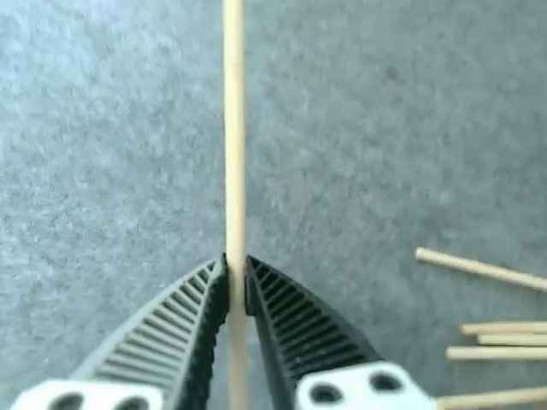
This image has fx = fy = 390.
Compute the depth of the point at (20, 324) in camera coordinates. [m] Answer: 0.174 meters
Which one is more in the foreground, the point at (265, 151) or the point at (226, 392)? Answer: the point at (226, 392)
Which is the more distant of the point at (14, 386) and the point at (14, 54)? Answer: the point at (14, 54)
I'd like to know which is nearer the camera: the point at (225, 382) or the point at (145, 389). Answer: the point at (145, 389)
